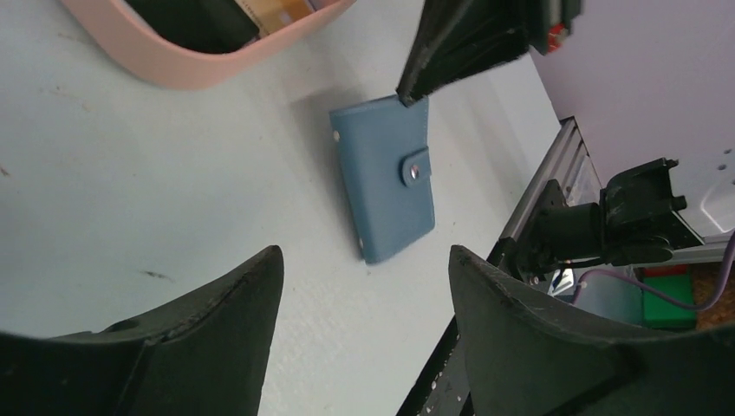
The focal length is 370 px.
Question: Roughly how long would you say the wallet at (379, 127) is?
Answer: 10.4 centimetres

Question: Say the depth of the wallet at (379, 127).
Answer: 24.0 centimetres

